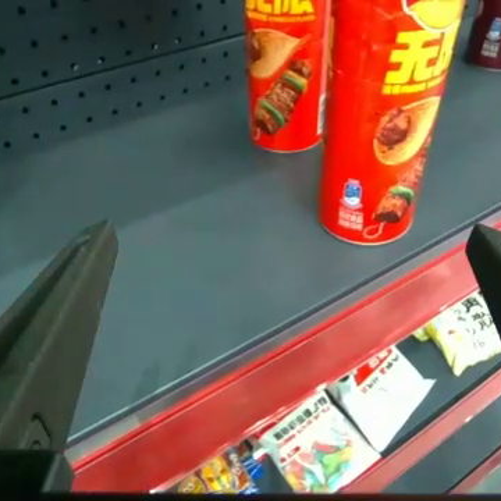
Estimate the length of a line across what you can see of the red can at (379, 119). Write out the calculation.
Actual span ~ 6.0 cm
Opposite edges: (327, 115), (433, 124)
Apparent span = sqrt((433 - 327)**2 + (124 - 115)**2) = 106 px
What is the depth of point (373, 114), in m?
0.247
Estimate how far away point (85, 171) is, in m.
0.394
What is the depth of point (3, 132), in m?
0.400
